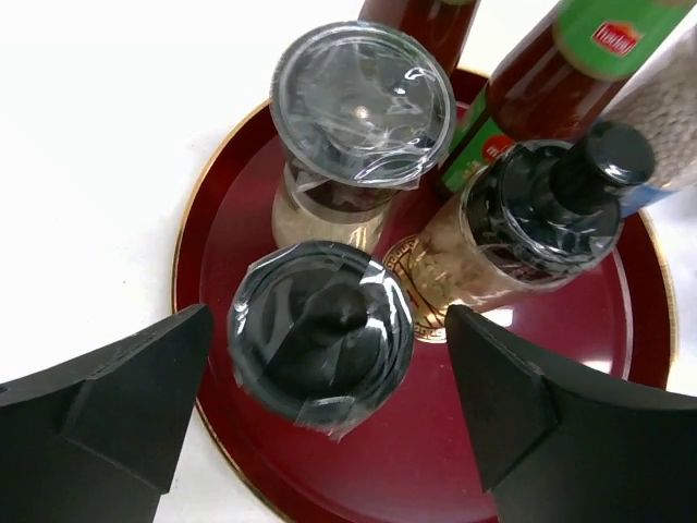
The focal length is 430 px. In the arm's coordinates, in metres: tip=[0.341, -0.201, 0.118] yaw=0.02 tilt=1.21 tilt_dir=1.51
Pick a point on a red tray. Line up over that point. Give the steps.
Red tray: pixel (403, 469)
Spot straight below the gripper: (327, 314)
Gap right in the picture ≈ 0.061 m
Gap up in the picture ≈ -0.064 m
Picture right, in the arm's axes = (cos(yaw), sin(yaw)) = (cos(0.02), sin(0.02)) = (1.000, 0.020)
Picture up, in the arm's axes = (-sin(yaw), cos(yaw)) = (-0.020, 1.000)
Move = gap right × picture right + gap up × picture up = 0.061 × (1.000, 0.020) + (-0.064) × (-0.020, 1.000) = (0.062, -0.063) m
Goal = tip + move = (0.341, -0.201) + (0.062, -0.063) = (0.403, -0.264) m
Length of the move = √(0.062² + (-0.063)²) = 0.088 m
Already lined up (within 0.02 m)? 0.088 ≥ 0.02, so no
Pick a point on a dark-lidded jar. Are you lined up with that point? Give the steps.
Dark-lidded jar: pixel (364, 111)
Spot straight below the gripper: (327, 314)
Gap right in the picture ≈ 0.006 m
Gap up in the picture ≈ 0.060 m
Picture right, in the arm's axes = (cos(yaw), sin(yaw)) = (cos(0.02), sin(0.02)) = (1.000, 0.020)
Picture up, in the arm's axes = (-sin(yaw), cos(yaw)) = (-0.020, 1.000)
Move = gap right × picture right + gap up × picture up = 0.006 × (1.000, 0.020) + 0.060 × (-0.020, 1.000) = (0.005, 0.060) m
Goal = tip + move = (0.341, -0.201) + (0.005, 0.060) = (0.346, -0.141) m
Length of the move = √(0.005² + 0.060²) = 0.060 m
Lined up (within 0.02 m)? 0.060 ≥ 0.02, so no
